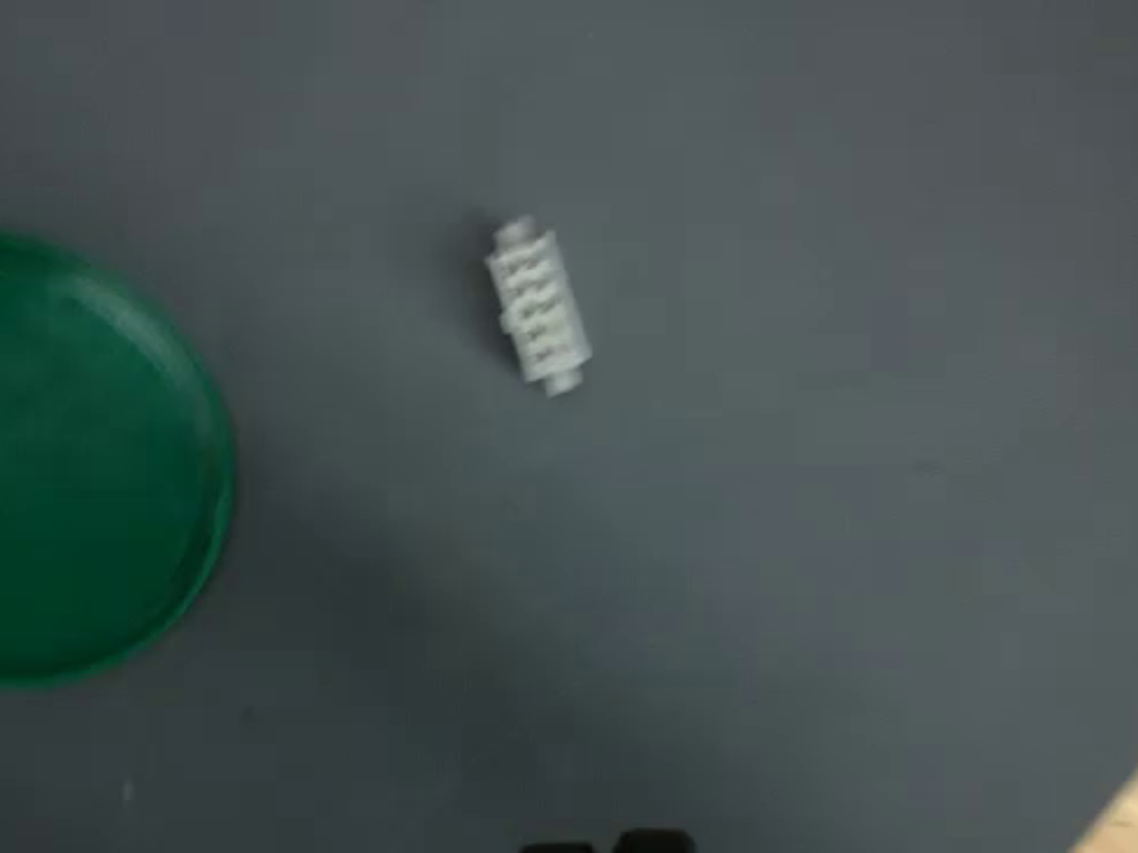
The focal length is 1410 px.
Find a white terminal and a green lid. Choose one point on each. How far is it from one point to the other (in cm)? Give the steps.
White terminal: pixel (539, 312), depth ≈ 25.8 cm
Green lid: pixel (12, 452), depth ≈ 26.4 cm
Offset in the image plane ≈ 10.1 cm
Depth offset = 26.4 − 25.8 = 0.6 cm
Straight-line distance = √(offset in the image plane² + depth offset²) = √(10.1² + 0.6²) = 10.1 cm
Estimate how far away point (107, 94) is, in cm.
25.7
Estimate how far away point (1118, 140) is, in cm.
26.8
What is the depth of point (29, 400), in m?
0.263
